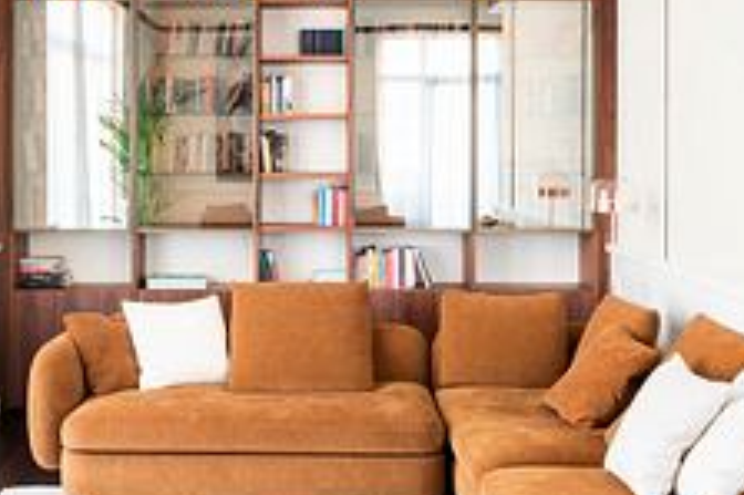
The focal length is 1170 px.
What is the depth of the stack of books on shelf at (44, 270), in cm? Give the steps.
Endpoints: (17, 272), (70, 272)
Real size ≈ 29.1 cm
Size in pixels = 70 - 17 = 53 px
Distance = focal length × real size / size in pixels = 1170 × 29.1 / 53 = 642.4 cm
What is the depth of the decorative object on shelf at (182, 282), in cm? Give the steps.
Endpoints: (144, 282), (211, 282)
Real size ≈ 36.9 cm
Size in pixels = 211 - 144 = 67 px
Distance = focal length × real size / size in pixels = 1170 × 36.9 / 67 = 644.4 cm
